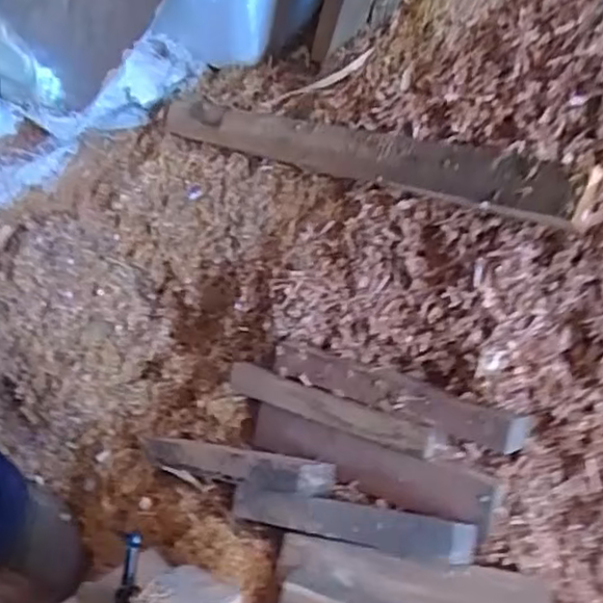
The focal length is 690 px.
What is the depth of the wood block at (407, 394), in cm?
78.1
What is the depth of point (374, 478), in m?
0.773
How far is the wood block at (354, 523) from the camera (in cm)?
75.7
